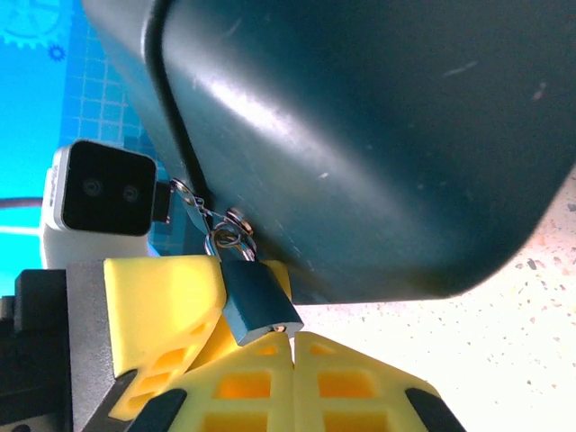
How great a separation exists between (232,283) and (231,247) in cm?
2.0

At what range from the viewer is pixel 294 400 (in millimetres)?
61

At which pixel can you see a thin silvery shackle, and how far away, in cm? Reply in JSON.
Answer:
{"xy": [218, 241], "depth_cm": 11.8}

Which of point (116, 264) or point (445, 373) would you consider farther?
point (445, 373)

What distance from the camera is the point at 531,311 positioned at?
137mm

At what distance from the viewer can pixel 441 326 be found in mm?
188

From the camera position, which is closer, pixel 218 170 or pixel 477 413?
pixel 218 170

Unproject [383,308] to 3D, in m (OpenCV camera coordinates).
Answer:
(0.067, 0.063, 0.249)

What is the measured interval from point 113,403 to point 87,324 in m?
0.026

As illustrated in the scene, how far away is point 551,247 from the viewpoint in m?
0.132

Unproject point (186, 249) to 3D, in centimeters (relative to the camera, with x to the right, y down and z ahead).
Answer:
(-19.9, 5.8, 68.3)

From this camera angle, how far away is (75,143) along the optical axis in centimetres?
15.8

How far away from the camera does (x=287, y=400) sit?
6.0 centimetres

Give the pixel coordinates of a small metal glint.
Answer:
[281, 329]

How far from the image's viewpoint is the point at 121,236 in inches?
7.07

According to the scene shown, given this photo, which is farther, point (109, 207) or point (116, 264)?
point (109, 207)

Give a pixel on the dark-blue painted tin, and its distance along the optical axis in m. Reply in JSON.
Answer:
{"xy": [378, 135], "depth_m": 0.048}

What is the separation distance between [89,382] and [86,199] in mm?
88

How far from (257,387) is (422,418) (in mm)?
33

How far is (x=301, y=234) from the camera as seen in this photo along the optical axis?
8.2 centimetres
